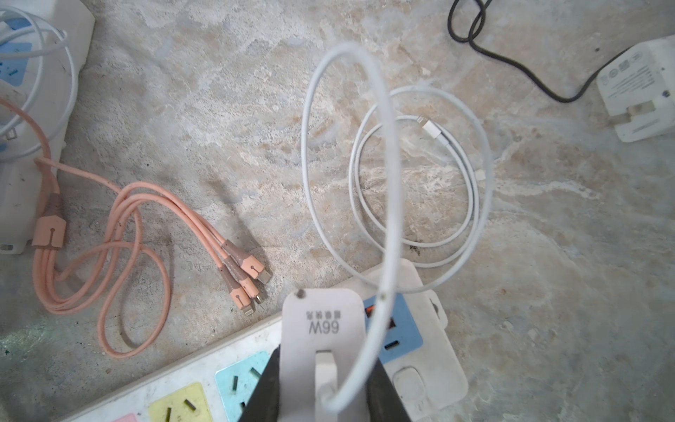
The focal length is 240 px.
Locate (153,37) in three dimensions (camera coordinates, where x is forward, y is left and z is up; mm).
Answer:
(207, 150, 156)

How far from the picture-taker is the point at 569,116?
0.178 meters

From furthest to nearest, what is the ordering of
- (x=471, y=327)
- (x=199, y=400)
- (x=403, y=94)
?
(x=403, y=94)
(x=471, y=327)
(x=199, y=400)

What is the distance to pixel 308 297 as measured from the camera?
3.06 inches

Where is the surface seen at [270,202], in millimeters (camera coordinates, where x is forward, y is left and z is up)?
(181, 42, 18)

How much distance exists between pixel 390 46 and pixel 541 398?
0.261m

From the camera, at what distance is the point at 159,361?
17.0cm

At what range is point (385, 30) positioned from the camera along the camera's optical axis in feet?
0.641

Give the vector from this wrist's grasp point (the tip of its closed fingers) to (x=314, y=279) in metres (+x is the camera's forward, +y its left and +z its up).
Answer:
(0.078, 0.007, 0.015)

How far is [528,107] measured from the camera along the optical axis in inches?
7.09

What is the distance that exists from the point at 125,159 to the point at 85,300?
4.17 inches

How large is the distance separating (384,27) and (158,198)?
8.48 inches

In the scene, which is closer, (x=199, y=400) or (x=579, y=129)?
(x=199, y=400)

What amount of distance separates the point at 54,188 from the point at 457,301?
1.030 ft

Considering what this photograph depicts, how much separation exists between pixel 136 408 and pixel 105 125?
0.203 meters

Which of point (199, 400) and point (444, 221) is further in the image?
point (444, 221)

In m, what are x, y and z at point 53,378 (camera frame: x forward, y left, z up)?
(0.173, 0.200, -0.103)

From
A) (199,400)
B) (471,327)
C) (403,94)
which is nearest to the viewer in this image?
(199,400)

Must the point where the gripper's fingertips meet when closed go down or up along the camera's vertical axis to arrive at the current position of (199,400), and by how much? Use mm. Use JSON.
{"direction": "down", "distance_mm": 43}

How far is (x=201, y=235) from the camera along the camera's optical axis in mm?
163

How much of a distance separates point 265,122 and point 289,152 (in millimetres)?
32

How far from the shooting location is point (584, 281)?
0.530 ft

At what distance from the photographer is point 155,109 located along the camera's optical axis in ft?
0.647

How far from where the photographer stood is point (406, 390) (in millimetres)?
136

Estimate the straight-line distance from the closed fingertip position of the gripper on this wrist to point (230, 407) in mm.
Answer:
81

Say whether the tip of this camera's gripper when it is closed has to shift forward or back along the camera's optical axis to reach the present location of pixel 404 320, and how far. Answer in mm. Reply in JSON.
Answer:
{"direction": "forward", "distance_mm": 42}

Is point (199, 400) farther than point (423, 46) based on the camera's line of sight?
No
